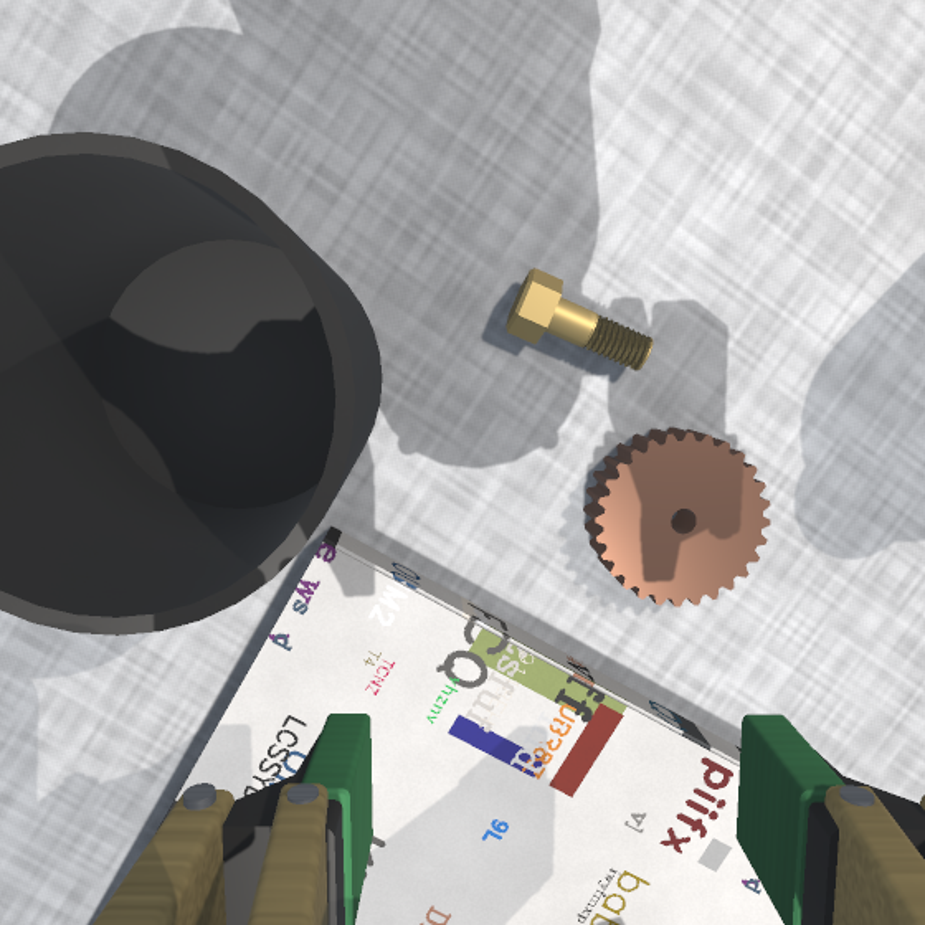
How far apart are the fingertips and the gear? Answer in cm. 8.6
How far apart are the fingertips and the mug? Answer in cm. 13.7
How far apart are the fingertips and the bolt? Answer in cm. 10.9
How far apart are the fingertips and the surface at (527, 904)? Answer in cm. 10.0
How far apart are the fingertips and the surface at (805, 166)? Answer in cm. 17.0
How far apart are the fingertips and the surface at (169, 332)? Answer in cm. 14.3
